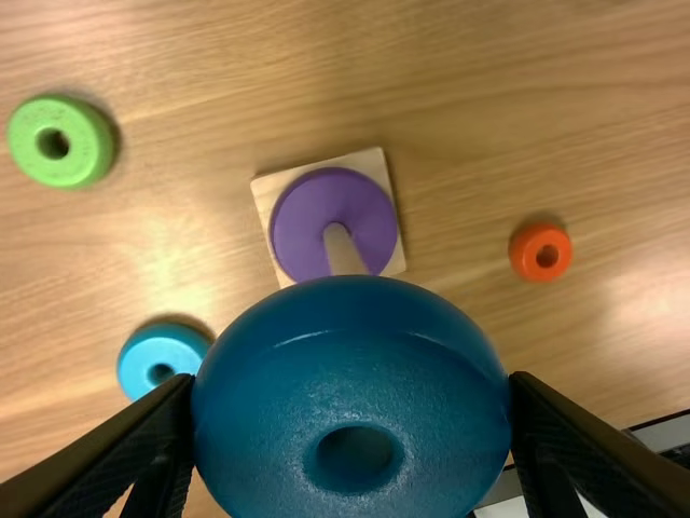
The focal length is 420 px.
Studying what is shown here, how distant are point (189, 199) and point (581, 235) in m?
0.283

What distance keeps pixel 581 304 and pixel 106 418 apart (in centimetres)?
37.1

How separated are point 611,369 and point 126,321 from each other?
1.263 feet

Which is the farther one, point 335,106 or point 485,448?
point 335,106

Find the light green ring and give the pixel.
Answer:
[79,157]

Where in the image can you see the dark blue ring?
[264, 400]

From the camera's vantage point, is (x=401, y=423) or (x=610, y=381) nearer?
(x=401, y=423)

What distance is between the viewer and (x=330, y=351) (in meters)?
0.068

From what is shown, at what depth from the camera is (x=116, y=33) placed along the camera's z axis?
0.788 ft

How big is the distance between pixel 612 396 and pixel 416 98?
0.304 m

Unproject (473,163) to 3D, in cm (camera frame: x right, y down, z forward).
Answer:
(8.6, -6.4, 29.0)

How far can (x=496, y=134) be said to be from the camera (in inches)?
11.27

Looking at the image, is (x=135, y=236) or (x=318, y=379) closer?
(x=318, y=379)

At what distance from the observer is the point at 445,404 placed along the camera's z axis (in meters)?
0.071

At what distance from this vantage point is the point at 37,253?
0.267 metres

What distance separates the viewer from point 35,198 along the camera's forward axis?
0.258 meters

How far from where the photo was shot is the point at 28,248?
0.265 m

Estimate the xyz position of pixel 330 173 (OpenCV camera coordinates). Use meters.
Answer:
(-0.010, -0.048, 0.242)

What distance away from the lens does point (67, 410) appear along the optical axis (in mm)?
298
